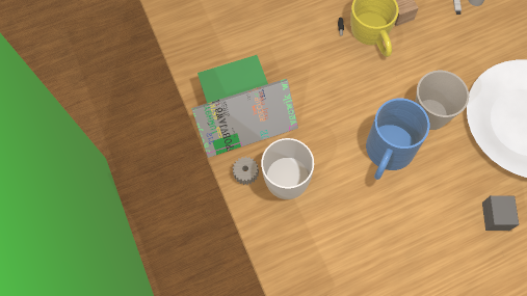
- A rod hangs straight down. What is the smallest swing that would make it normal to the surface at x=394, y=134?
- 0°
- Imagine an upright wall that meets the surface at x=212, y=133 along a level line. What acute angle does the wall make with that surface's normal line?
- 54°
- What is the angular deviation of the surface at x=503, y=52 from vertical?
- 90°
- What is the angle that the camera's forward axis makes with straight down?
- 20°
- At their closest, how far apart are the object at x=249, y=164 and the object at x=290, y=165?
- 0.4 in
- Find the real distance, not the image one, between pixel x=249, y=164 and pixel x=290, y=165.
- 2.5 in
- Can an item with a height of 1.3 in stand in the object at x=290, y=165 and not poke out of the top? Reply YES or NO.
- YES
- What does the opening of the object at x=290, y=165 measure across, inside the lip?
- 2.8 in
